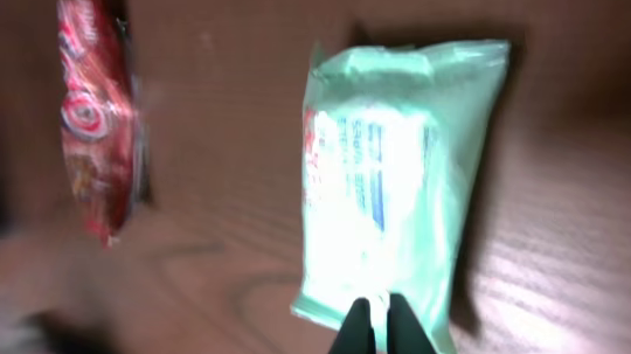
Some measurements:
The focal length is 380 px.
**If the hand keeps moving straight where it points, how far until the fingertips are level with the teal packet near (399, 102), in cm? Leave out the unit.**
5.1

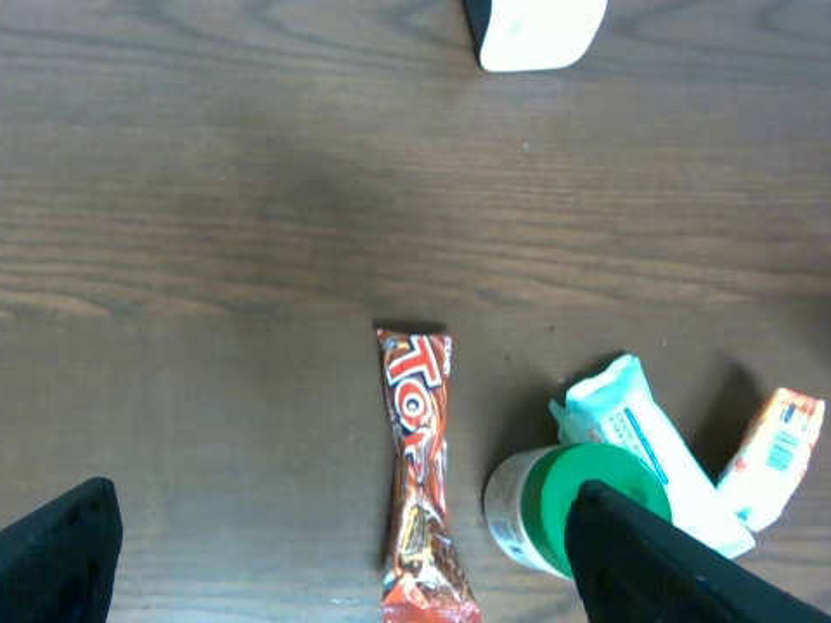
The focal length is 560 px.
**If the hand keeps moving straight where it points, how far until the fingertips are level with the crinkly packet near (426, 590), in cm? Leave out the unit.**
12.8

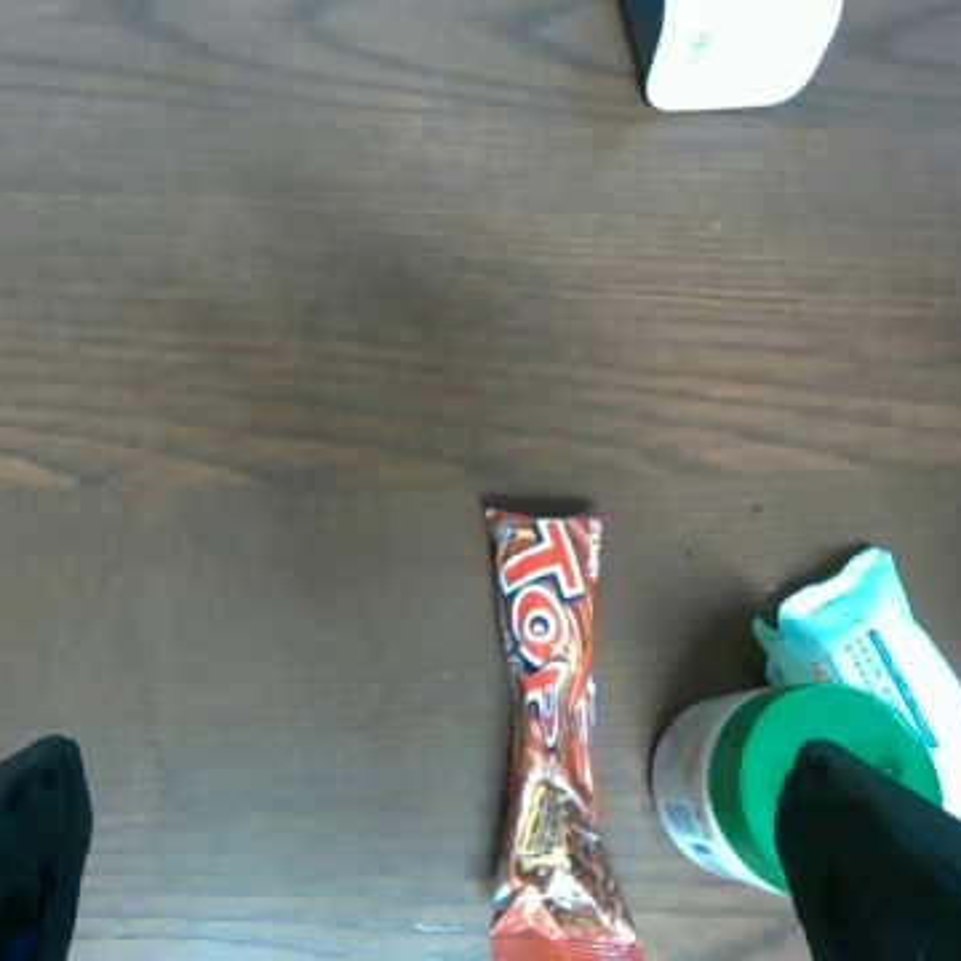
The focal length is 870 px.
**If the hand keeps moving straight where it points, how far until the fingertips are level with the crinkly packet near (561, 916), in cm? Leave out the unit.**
12.7

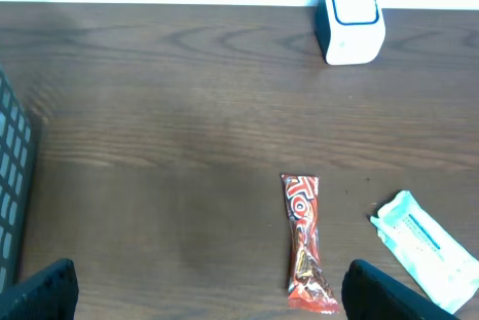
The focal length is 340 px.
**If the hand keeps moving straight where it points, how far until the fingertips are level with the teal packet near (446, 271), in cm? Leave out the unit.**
20.9

